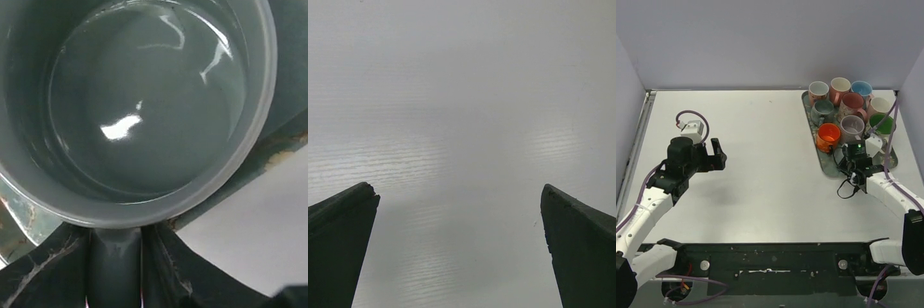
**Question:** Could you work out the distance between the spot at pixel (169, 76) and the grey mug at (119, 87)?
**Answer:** 18 millimeters

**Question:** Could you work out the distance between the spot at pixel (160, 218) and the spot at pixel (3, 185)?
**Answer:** 138 millimeters

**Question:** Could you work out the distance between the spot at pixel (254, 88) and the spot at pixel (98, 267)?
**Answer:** 66 millimeters

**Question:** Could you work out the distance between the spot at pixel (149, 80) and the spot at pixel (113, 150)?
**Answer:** 27 millimeters

